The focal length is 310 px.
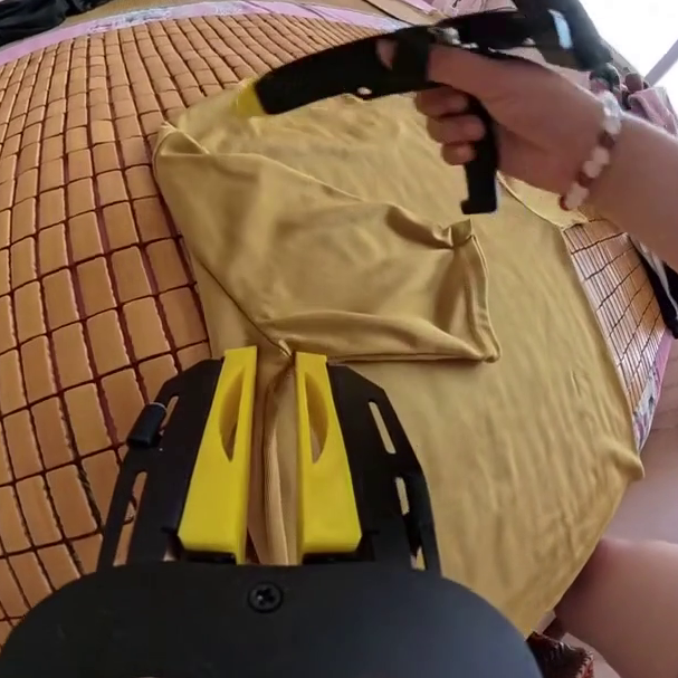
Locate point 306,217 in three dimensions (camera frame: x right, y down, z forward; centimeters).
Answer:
(-2.2, -9.2, 22.9)

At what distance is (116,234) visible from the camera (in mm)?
173

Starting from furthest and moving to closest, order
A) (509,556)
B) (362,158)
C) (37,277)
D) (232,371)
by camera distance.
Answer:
(362,158)
(509,556)
(37,277)
(232,371)

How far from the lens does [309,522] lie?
2.48 inches

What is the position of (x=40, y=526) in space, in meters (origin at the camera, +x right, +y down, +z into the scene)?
(-0.159, 0.106, 0.101)

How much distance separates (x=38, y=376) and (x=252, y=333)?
137mm

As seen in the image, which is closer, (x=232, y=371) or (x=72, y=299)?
(x=232, y=371)

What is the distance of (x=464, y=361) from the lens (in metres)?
0.242

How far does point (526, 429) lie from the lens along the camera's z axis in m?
0.247

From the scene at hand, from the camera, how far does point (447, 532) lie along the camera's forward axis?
0.192 metres

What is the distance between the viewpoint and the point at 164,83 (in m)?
0.242

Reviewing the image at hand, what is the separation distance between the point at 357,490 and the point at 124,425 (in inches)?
5.50

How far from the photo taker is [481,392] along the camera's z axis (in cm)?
23.9

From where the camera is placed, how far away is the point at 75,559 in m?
0.104

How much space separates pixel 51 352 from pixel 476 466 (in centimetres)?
29.9

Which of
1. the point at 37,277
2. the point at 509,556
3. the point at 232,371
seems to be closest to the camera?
the point at 232,371

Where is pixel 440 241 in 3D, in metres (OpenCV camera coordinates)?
(0.093, -0.086, 0.273)

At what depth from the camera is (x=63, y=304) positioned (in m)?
0.146

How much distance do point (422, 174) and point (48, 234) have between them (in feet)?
1.147

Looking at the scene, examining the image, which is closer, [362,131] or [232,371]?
[232,371]

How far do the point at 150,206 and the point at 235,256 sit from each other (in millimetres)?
80

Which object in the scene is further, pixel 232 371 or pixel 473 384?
pixel 473 384

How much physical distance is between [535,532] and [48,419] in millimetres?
376
